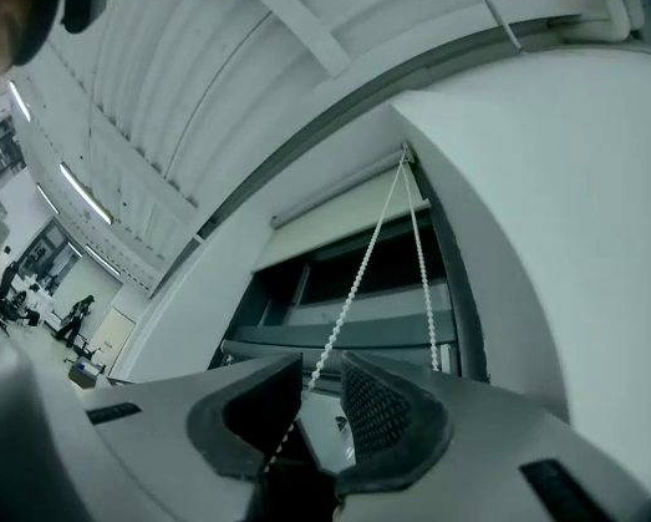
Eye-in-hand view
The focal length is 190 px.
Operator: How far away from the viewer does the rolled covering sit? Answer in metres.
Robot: 0.619 m
